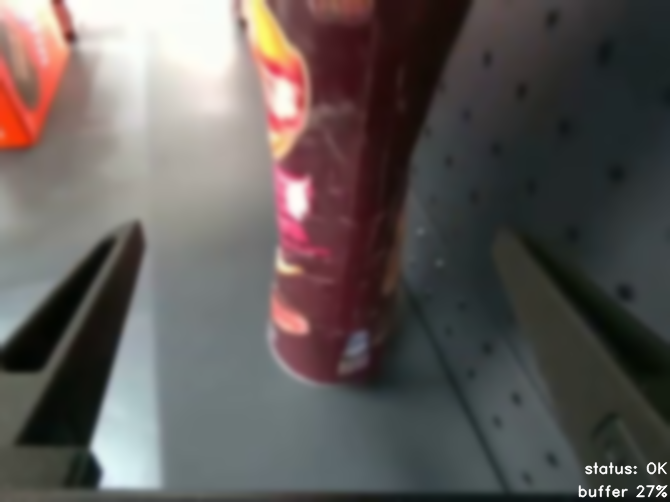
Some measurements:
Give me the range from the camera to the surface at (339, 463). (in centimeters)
23.5 centimeters
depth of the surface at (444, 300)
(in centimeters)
26.9 centimeters
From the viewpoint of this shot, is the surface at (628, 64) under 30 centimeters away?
Yes
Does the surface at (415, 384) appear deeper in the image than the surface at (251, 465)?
Yes
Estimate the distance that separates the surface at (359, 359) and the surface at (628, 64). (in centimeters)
15.7 centimeters
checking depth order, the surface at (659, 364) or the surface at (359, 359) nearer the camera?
The surface at (659, 364)
